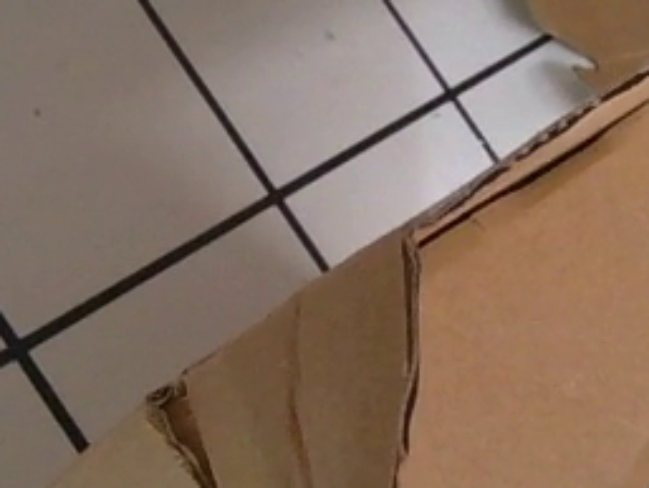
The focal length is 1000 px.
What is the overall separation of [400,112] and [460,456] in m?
0.25

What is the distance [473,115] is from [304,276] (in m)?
0.11

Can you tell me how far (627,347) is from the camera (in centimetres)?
15.1

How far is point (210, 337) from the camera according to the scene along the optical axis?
29.5 centimetres

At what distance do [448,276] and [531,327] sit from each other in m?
0.01

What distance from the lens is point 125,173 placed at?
0.30 m

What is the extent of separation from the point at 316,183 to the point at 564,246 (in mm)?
192

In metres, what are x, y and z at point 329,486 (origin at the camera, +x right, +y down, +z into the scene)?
(0.000, 0.021, 0.086)

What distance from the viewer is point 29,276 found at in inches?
10.77

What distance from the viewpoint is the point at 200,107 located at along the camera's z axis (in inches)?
12.79

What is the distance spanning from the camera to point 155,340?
0.29m

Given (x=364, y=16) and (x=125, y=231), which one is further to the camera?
(x=364, y=16)

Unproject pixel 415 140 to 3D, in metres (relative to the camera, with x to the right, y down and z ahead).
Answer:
(0.034, -0.038, 0.370)

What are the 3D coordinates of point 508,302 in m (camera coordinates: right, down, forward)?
(0.026, 0.008, 0.142)

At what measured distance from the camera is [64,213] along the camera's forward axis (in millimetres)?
286

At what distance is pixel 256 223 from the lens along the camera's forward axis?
0.32 meters

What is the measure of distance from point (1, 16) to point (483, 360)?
0.22 metres

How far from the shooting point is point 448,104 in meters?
0.39
